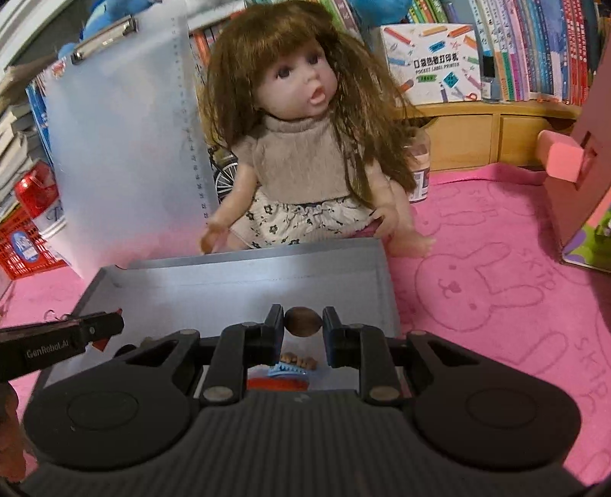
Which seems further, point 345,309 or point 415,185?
point 415,185

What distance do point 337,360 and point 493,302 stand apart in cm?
15.6

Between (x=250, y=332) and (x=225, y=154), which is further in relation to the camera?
(x=225, y=154)

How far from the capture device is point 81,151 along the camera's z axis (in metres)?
0.263

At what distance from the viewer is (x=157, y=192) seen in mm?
281

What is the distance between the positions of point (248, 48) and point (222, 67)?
26 mm

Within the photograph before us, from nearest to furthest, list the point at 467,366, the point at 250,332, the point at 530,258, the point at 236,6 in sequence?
the point at 467,366 → the point at 250,332 → the point at 530,258 → the point at 236,6

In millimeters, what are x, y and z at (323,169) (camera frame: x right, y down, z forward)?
(18, -64, 239)

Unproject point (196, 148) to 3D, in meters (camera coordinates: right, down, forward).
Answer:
(-0.109, -0.098, 0.266)

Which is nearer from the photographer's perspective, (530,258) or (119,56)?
(530,258)

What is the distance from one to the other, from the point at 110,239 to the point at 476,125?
1.524 feet

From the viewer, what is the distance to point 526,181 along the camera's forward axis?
0.869 ft

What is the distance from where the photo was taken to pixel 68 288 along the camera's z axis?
0.318 meters

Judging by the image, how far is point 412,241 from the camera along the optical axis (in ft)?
0.738

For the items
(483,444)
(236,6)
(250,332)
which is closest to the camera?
(483,444)

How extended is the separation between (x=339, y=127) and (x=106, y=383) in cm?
22.8

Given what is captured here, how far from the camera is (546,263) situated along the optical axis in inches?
7.17

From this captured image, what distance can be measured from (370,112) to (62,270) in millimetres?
523

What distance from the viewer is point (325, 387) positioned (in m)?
0.160

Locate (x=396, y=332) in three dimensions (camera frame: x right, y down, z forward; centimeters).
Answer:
(5.2, 4.9, 14.8)

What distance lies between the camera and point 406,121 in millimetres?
236

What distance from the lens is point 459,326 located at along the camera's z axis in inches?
6.76

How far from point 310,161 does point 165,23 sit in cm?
23.8
